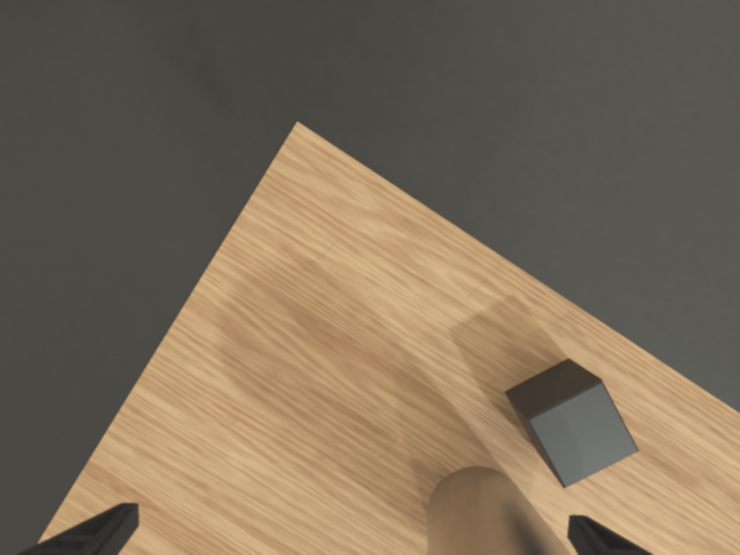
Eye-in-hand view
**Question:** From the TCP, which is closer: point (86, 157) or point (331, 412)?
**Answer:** Point (331, 412).

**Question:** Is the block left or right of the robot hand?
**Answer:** The answer is right.

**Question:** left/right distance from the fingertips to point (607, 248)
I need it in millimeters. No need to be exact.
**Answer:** Approximately 133 millimeters right.

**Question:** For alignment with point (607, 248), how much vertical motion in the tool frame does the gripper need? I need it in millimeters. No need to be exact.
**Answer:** 58 millimeters up.

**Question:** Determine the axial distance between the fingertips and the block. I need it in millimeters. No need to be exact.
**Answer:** Around 98 millimeters to go.

